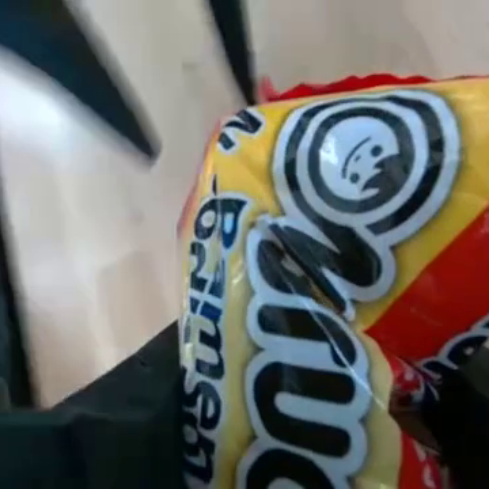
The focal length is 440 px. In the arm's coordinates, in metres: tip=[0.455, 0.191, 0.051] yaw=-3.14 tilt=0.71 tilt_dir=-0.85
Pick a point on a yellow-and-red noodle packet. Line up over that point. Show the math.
Yellow-and-red noodle packet: at (383, 245)
Spot straight below the gripper: (349, 319)
Offset right in the picture ≈ 0.032 m
Offset up in the picture ≈ 0.011 m
Picture right, in the arm's axes = (cos(yaw), sin(yaw)) = (cos(-3.14), sin(-3.14)) = (-1.000, -0.002)
Picture up, in the arm's axes = (-sin(yaw), cos(yaw)) = (0.002, -1.000)
Move = offset right · picture right + offset up · picture up = 0.032 · (-1.000, -0.002) + 0.011 · (0.002, -1.000) = (-0.032, -0.011) m
Target = tip + move = (0.455, 0.191) + (-0.032, -0.011) = (0.423, 0.180) m
Length of the move = √((-0.032)² + (-0.011)²) = 0.034 m
Lined up to begin with (within 0.02 m)? 0.034 ≥ 0.02, so no
